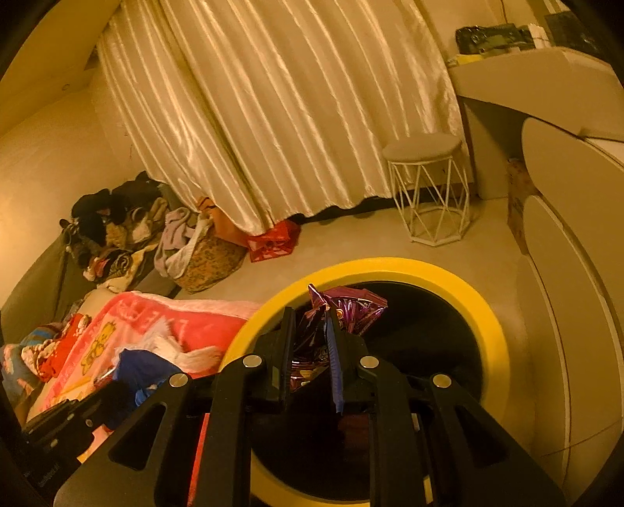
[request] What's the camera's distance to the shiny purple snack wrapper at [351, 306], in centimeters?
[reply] Around 14.5 cm.
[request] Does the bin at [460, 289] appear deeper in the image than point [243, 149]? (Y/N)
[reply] N.
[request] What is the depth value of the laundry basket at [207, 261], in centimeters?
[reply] Around 141.1 cm.
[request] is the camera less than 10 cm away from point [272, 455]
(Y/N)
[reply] N.
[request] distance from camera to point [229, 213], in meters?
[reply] Around 1.429 m.
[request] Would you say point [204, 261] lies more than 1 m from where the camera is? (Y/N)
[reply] Y.
